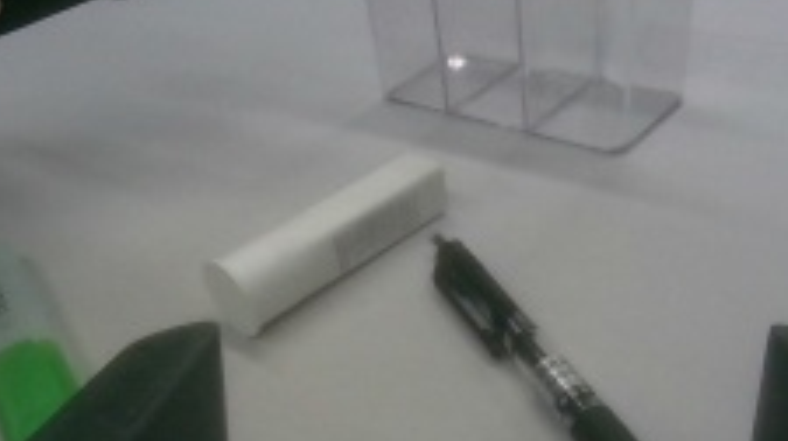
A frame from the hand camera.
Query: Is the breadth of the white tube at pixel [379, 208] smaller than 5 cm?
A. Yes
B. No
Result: A.
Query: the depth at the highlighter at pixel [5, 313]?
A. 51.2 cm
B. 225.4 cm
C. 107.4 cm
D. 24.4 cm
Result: D.
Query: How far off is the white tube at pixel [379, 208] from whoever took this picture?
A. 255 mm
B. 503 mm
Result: A.
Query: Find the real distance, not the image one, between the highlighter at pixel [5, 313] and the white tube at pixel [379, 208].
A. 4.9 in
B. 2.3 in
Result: A.
